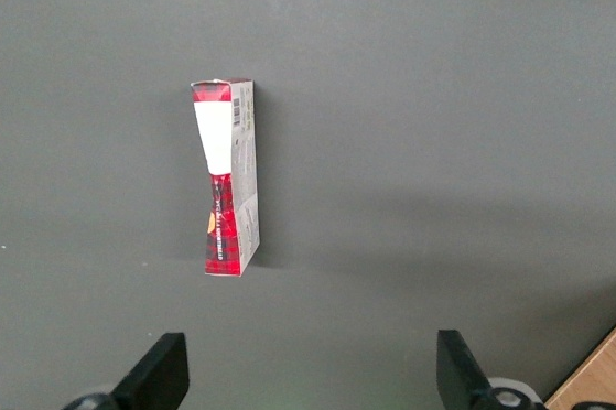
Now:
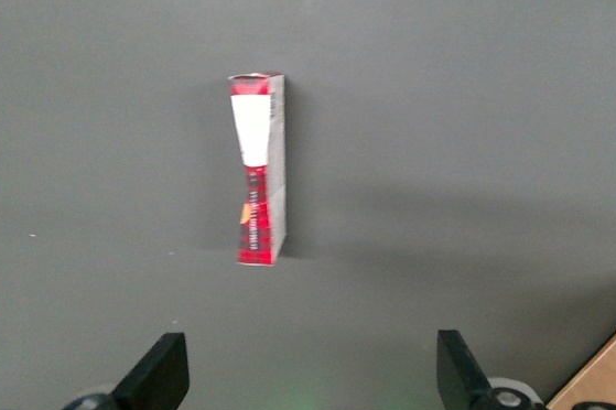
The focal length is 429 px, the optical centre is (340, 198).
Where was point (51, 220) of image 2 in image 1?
[22, 232]
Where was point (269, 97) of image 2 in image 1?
[231, 104]
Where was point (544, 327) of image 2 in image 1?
[528, 337]
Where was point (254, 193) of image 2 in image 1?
[218, 202]
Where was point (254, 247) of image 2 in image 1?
[220, 257]
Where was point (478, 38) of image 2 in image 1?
[450, 40]
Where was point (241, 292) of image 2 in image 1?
[217, 303]
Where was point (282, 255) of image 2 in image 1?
[255, 264]
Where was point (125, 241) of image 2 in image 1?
[97, 252]
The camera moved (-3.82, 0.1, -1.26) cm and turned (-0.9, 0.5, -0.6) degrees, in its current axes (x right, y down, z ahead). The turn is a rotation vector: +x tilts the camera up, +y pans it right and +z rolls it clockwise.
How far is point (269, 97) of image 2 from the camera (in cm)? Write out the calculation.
In image 1: (231, 104)
Lens distortion: small
With the camera's turn undone = (231, 104) rotated by (0.9, -0.5, 0.6) degrees = (228, 96)
Disparity in x = 228 − 269 = -41 px
Pixels from centre = 228 − 340 = -112 px
Depth = (focal length × move right − pixels from centre × move ahead) ÷ disparity = (429 × (-3.82) − (-112) × (-1.26)) ÷ (-41) = (-1638.78 − 141.12) ÷ (-41) = -1779.9 ÷ (-41) = 43.4 cm
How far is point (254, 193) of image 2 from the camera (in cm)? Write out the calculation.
In image 1: (218, 202)
Lens distortion: small
With the camera's turn undone = (218, 202) rotated by (0.9, -0.5, 0.6) degrees = (214, 194)
Disparity in x = 214 − 254 = -40 px
Pixels from centre = 214 − 340 = -126 px
Depth = (focal length × move right − pixels from centre × move ahead) ÷ disparity = (429 × (-3.82) − (-126) × (-1.26)) ÷ (-40) = (-1638.78 − 158.76) ÷ (-40) = -1797.54 ÷ (-40) = 44.9 cm
